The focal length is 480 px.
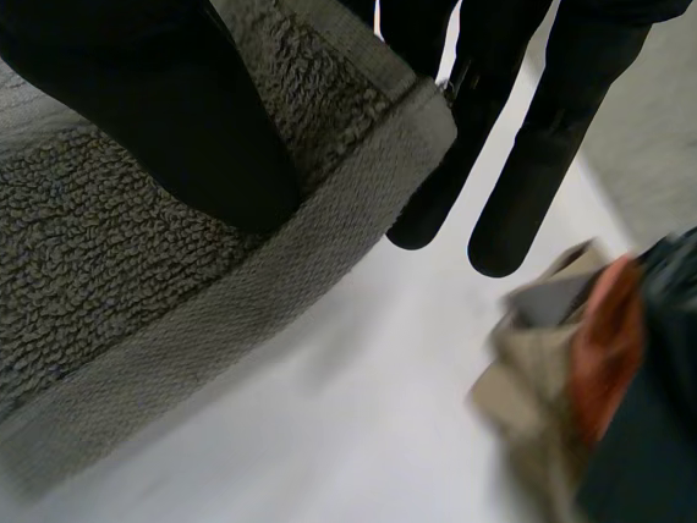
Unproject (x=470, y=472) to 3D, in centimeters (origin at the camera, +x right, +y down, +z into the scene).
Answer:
(5.9, 10.3, 23.3)

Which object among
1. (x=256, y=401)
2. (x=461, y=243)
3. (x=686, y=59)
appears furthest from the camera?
(x=686, y=59)

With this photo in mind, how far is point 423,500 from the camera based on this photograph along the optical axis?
209 mm

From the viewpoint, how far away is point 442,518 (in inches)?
8.32

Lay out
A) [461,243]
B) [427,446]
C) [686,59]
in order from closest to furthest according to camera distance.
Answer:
[427,446], [461,243], [686,59]

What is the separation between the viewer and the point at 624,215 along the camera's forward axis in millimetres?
561

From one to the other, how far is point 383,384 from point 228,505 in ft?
0.282

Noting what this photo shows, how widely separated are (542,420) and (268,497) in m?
0.153

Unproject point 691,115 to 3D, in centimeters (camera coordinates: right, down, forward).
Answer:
(37.5, -16.0, 52.1)

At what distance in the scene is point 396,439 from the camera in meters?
0.212

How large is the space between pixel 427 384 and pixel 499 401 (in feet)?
0.172

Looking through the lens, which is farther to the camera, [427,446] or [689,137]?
[689,137]

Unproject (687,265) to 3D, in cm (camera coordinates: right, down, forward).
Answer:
(18.6, 0.2, 26.2)

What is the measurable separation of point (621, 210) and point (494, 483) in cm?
43.7

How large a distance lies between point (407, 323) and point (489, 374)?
0.209 feet

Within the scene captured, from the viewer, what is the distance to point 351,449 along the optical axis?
0.195 metres

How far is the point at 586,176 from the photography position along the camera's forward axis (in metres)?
0.519

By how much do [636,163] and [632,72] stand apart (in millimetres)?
103

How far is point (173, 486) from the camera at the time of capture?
0.487ft

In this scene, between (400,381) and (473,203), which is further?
(473,203)

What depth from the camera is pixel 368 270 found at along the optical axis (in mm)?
239

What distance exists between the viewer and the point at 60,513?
12.8 cm

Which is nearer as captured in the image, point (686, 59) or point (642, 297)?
point (642, 297)
